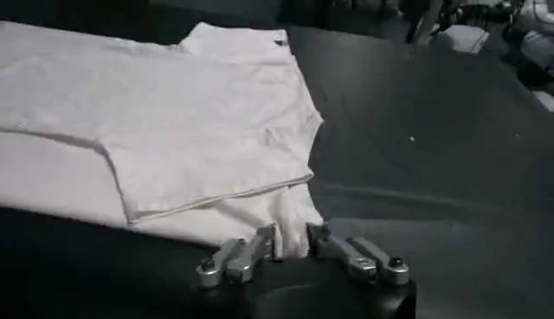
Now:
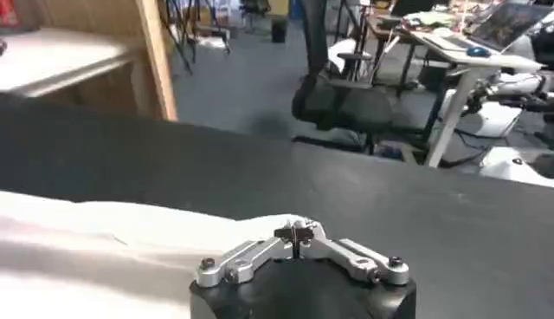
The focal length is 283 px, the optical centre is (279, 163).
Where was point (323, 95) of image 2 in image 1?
[305, 15]
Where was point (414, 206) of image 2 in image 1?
[378, 67]
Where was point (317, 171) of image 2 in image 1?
[309, 48]
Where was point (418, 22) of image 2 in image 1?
out of view
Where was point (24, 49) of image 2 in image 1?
out of view
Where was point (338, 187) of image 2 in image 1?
[326, 56]
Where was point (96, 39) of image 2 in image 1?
out of view
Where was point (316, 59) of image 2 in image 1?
out of view
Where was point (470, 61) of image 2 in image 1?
out of view
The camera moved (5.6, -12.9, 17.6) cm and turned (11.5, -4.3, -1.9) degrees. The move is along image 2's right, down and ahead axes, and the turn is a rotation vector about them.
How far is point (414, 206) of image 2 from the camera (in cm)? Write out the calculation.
Same point in image 1: (378, 67)
Lens distortion: small
Corrected for the turn = (378, 67) rotated by (-11.5, 4.3, 1.9) degrees = (400, 129)
Disparity in y = 129 - 206 = -77 px
Pixels from centre = 129 - 163 = -34 px
Depth = (focal length * move down - pixels from centre * move ahead) / disparity = (283 * (-12.9) - (-34) * 17.6) / (-77) = (-3650.7 - (-598.4)) / (-77) = -3052.3 / (-77) = 39.6 cm
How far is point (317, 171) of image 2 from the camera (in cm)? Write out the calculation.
Same point in image 1: (309, 48)
Lens distortion: small
Corrected for the turn = (309, 48) rotated by (-11.5, 4.3, 1.9) degrees = (331, 110)
Disparity in y = 110 - 171 = -61 px
Pixels from centre = 110 - 163 = -53 px
Depth = (focal length * move down - pixels from centre * move ahead) / disparity = (283 * (-12.9) - (-53) * 17.6) / (-61) = (-3650.7 - (-932.8)) / (-61) = -2717.9 / (-61) = 44.6 cm
